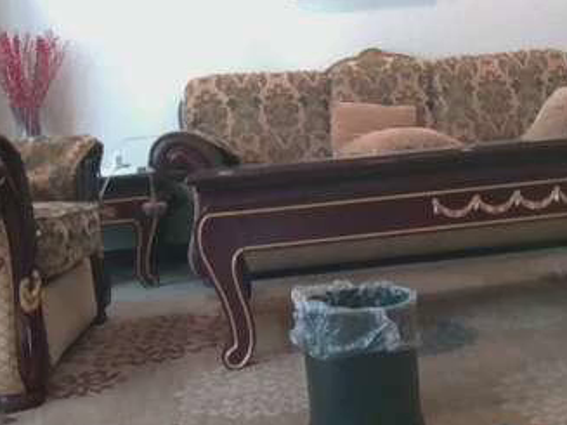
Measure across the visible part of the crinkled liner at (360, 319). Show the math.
True span ≈ 22.2 cm
Edges: (293, 322), (414, 317)
Span in pixels = sqrt((414 - 293)^2 + (322 - 317)^2) = 121 px
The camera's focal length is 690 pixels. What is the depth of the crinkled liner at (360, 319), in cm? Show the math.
Distance from the camera = focal length * true span / span in pixels = 690 * 22.2 / 121 = 126.6 cm
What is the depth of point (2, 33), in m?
3.362
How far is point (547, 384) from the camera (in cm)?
147.8
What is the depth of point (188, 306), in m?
2.601
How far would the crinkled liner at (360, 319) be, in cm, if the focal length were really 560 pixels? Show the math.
Distance from the camera = focal length * true span / span in pixels = 560 * 22.2 / 121 = 102.7 cm
